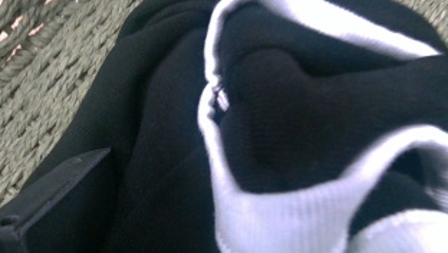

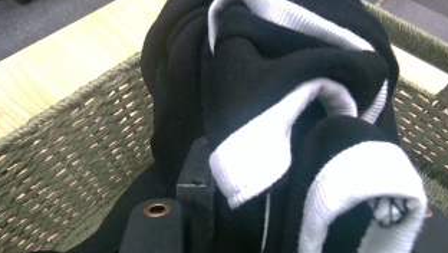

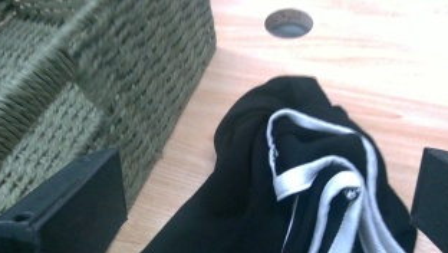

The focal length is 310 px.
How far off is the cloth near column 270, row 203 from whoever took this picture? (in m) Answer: 0.155
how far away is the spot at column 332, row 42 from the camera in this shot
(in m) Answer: 0.298
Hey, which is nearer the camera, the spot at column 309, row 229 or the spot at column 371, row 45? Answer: spot at column 309, row 229
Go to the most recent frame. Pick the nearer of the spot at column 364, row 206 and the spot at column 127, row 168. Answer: spot at column 364, row 206
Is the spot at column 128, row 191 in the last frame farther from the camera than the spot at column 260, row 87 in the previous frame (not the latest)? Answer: yes
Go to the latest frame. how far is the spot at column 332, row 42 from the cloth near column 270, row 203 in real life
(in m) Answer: 0.204
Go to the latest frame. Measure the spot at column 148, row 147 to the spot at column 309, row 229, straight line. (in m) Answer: 0.134
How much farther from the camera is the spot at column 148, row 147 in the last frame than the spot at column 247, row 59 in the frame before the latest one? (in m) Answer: 0.147
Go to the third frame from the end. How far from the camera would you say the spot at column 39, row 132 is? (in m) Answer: 0.132
